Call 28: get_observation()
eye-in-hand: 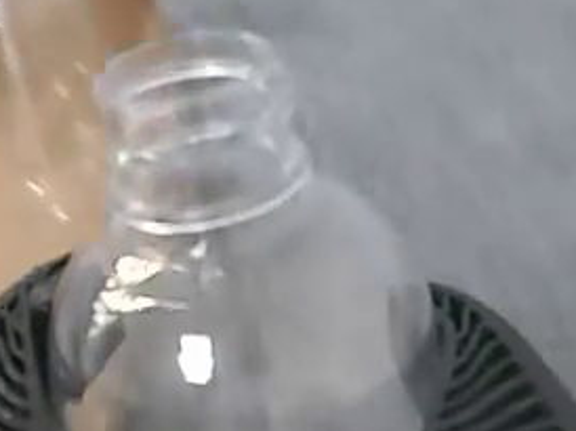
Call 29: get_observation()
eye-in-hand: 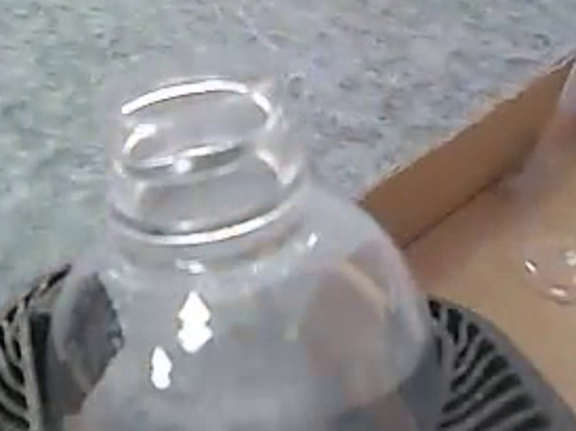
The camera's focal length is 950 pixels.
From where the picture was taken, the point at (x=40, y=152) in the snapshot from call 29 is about thirty-four centimetres away.
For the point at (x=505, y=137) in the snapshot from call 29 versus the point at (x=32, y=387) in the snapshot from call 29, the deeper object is the point at (x=505, y=137) in the snapshot from call 29.
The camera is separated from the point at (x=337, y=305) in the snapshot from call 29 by eleven centimetres.
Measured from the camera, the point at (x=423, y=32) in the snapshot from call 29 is forty centimetres away.
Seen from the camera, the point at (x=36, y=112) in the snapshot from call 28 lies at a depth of thirty-three centimetres.
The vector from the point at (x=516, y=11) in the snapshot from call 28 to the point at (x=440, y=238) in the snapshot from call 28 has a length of eleven centimetres.
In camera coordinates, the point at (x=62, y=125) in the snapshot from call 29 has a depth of thirty-five centimetres.
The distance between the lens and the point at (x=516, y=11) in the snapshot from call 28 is thirty-five centimetres.
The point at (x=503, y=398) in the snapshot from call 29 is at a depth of ten centimetres.
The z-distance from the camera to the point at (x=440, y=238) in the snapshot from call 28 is thirty centimetres.
